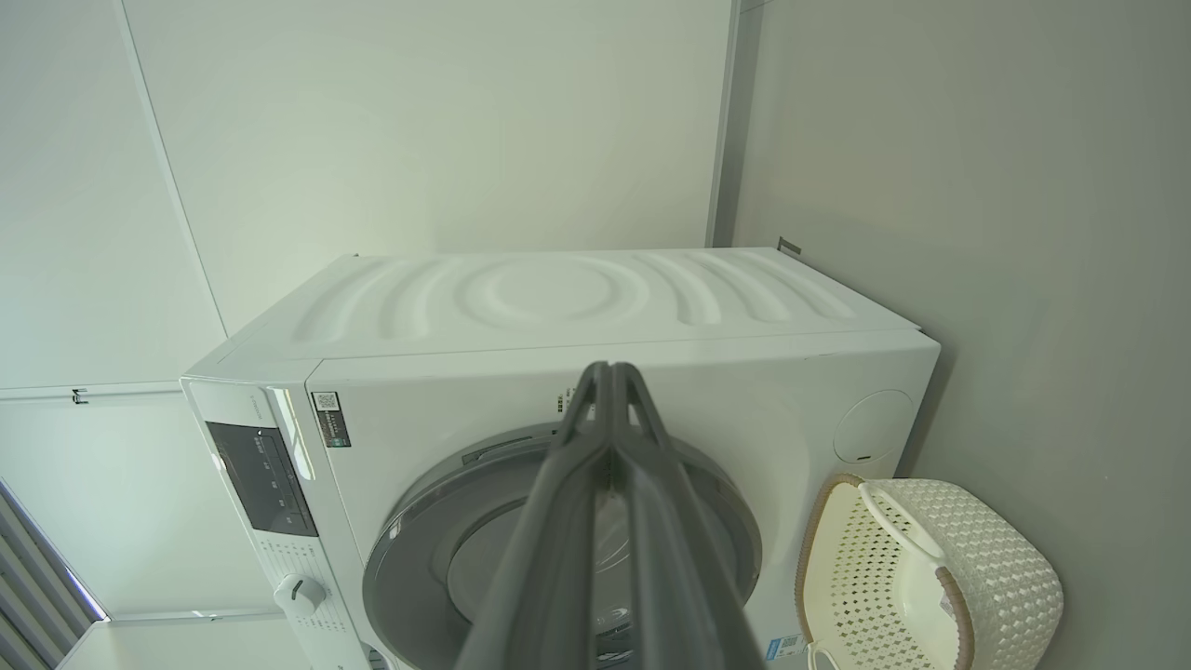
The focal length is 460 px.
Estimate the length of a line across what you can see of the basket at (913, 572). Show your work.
True size ≈ 27.0 cm
Opposite edges: (797, 572), (1053, 572)
Apparent size = 1053 - 797 = 256 px
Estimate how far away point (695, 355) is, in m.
0.48
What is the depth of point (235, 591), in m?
1.16
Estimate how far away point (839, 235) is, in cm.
72.0
